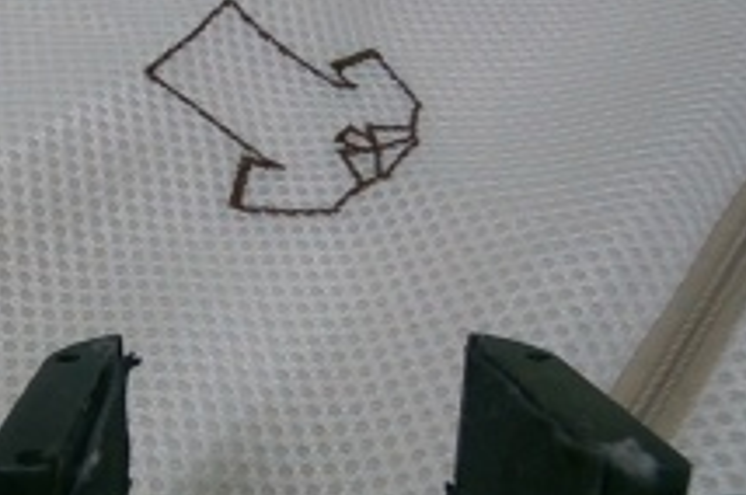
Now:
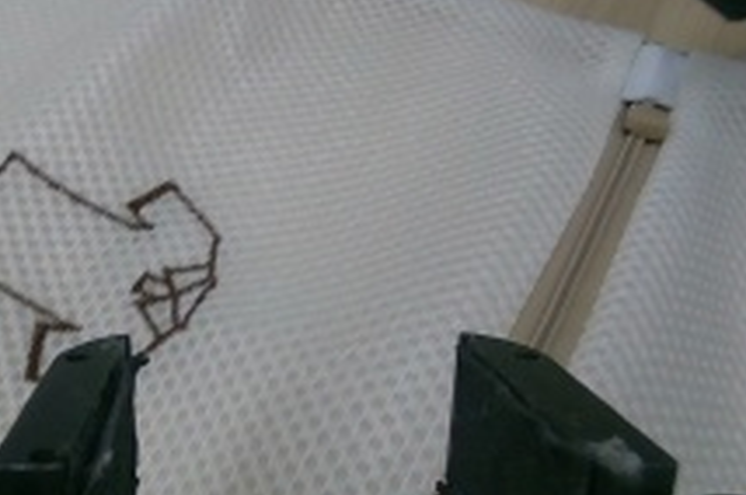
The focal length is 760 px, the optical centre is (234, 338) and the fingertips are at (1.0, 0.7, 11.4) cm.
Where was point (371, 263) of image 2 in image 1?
[572, 142]
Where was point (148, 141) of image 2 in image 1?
[354, 7]
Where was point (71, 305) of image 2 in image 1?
[275, 145]
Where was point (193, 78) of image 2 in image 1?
out of view
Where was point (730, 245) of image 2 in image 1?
out of view
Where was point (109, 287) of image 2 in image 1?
[314, 134]
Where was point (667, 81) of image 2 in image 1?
out of view
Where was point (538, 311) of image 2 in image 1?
[745, 211]
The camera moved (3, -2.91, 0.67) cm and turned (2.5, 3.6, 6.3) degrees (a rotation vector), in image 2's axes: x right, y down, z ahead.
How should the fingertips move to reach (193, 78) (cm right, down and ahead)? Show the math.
Match in image 1: out of view, so can't triangulate
Depth ≈ 22.7 cm
Right of the camera = (x − centre x) × depth ÷ focal length = (193 − 234) × 22.7 ÷ 760 = -1.2 cm
Down from the camera = (y − centre y) × depth ÷ focal length = (78 − 338) × 22.7 ÷ 760 = -7.8 cm
Offset = (right, down, depth) − fingertips = (-1.2, -7.8, 22.7) − (1.0, 0.7, 11.4) = (-2.2, -8.5, 11.3) cm
Between the fingers? no
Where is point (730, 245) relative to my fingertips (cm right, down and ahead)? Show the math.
Match in image 1: out of view, so can't triangulate
Depth ≈ 19.6 cm
Right of the camera = (x − centre x) × depth ÷ focal length = (730 − 234) × 19.6 ÷ 760 = 12.8 cm
Down from the camera = (y − centre y) × depth ÷ focal length = (245 − 338) × 19.6 ÷ 760 = -2.4 cm
Offset = (right, down, depth) − fingertips = (12.8, -2.4, 19.6) − (1.0, 0.7, 11.4) = (11.8, -3.1, 8.2) cm
Between the fingers? no
